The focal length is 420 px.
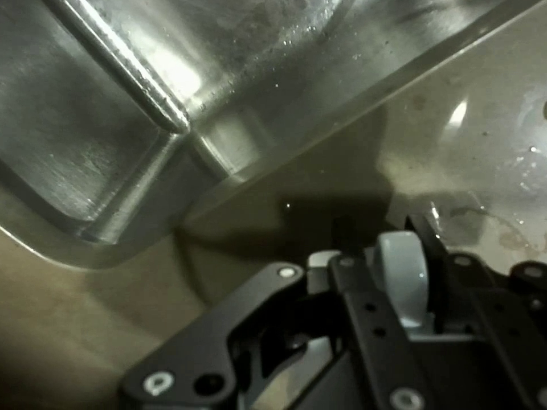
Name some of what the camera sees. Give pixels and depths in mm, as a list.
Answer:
- counter (486,165): 166 mm
- sink (178,72): 342 mm
- mug (404,279): 132 mm

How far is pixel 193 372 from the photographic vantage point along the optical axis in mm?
85

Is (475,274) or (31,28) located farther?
(31,28)

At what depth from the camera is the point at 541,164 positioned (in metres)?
0.163

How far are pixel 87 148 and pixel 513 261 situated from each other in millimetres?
254

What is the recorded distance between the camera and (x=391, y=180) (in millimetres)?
174

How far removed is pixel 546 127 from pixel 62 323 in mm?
251

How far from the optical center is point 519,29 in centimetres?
13.9

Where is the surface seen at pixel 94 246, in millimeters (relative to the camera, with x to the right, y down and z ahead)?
(-92, 21, 225)

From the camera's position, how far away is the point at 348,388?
0.264 feet

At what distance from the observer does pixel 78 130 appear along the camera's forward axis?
27.8 cm

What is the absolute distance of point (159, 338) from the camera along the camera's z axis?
9.26 inches

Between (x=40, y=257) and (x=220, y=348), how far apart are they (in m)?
0.157

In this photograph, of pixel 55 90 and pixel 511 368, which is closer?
pixel 511 368

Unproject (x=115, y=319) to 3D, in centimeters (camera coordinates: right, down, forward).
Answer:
(-8.3, 6.1, 22.9)

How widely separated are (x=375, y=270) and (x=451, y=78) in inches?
3.01

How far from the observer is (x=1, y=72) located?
9.99 inches

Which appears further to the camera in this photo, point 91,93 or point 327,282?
point 91,93
